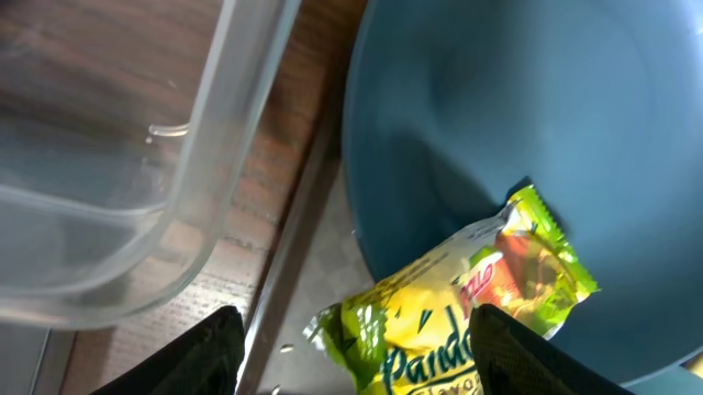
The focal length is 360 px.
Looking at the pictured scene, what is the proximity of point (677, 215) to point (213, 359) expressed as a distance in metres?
0.212

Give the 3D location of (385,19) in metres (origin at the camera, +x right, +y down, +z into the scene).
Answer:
(0.009, -0.053, 0.106)

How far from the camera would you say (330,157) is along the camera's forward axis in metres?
0.153

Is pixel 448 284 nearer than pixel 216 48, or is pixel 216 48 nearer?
pixel 448 284

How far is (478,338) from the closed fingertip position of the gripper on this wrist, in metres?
0.033

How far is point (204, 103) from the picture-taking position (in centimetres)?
13.9

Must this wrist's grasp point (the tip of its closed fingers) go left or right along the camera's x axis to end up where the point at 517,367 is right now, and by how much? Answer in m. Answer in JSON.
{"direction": "right", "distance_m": 0.034}

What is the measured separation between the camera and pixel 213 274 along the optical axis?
155mm

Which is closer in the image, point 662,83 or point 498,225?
point 498,225

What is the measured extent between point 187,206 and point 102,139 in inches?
1.54

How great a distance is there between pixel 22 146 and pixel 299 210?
104 millimetres

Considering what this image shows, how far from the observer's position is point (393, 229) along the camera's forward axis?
5.39 inches

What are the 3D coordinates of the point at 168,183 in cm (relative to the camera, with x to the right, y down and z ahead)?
(-7.5, -0.6, 14.3)

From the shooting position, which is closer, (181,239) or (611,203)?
(181,239)

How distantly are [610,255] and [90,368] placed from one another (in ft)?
0.814

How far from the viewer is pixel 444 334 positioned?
0.350 ft

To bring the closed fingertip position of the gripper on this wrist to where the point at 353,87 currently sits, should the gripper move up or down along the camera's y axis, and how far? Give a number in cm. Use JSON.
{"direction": "up", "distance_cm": 6.4}

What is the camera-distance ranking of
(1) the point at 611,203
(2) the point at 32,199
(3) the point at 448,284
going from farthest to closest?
1. (1) the point at 611,203
2. (2) the point at 32,199
3. (3) the point at 448,284

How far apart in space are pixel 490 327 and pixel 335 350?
1.78 inches

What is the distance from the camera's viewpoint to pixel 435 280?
112 mm

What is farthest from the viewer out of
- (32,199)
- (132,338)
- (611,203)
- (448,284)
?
(611,203)

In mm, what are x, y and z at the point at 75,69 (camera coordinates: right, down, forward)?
(-101, -47, 128)

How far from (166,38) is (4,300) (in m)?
0.121

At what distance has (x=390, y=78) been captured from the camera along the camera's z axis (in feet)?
0.431

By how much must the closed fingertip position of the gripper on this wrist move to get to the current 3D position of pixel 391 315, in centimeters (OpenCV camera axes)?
(1.2, 0.0, 0.8)

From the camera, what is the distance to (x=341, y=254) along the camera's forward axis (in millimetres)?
163

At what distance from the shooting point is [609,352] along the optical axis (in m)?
0.150
